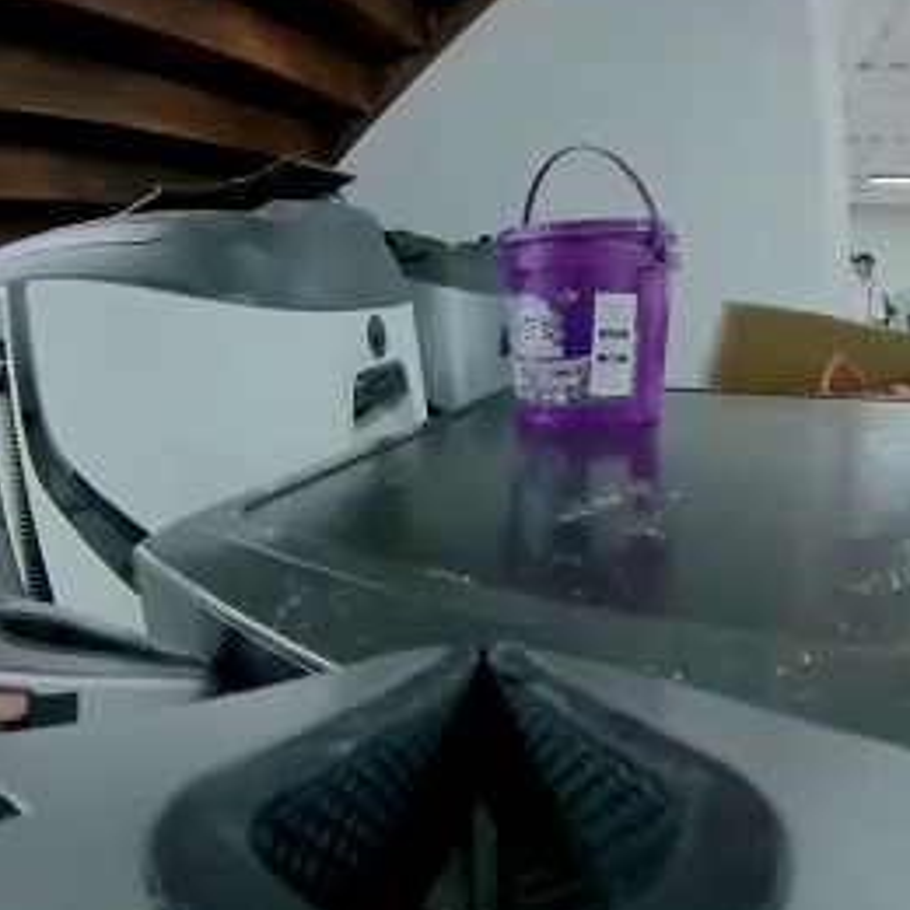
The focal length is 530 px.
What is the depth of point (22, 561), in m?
0.466
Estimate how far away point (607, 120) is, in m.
1.393
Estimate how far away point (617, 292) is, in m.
0.413
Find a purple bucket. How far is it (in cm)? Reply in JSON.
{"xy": [586, 285], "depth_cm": 41.2}
